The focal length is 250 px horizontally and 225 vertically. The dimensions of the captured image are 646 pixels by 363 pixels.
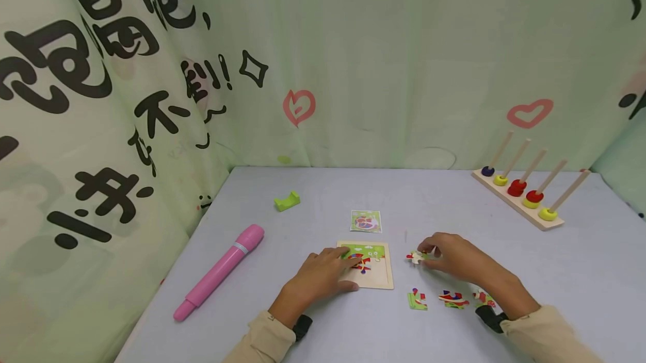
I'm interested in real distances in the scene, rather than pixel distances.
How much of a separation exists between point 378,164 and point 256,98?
1.261ft

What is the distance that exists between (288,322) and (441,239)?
297 mm

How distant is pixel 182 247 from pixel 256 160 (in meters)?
0.343

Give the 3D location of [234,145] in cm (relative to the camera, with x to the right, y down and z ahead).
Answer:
(-26.2, -11.9, 73.2)

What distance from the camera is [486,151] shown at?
0.653 meters

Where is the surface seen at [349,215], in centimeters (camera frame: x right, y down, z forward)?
(6.3, 9.1, 62.0)

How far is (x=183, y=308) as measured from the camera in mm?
445

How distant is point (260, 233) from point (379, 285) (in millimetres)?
278

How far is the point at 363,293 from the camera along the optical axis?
18.68 inches

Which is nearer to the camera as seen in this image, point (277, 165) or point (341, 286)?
point (341, 286)

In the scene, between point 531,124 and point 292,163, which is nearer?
point 531,124

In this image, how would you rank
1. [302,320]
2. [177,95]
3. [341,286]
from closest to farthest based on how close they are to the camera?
1. [302,320]
2. [341,286]
3. [177,95]

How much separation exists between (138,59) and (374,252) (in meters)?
0.626

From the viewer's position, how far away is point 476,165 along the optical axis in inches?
26.83

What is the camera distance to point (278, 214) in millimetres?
636

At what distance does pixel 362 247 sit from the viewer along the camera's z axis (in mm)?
544

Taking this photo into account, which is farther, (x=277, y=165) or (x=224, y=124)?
(x=277, y=165)

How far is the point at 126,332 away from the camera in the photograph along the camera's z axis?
0.446m

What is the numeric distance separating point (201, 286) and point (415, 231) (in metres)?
0.460

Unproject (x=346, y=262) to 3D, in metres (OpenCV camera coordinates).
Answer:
(0.042, 0.165, 0.463)

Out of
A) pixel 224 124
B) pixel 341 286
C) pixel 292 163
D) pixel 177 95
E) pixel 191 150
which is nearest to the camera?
pixel 341 286

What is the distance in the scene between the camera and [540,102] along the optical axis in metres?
0.570

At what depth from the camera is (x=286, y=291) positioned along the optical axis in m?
0.390
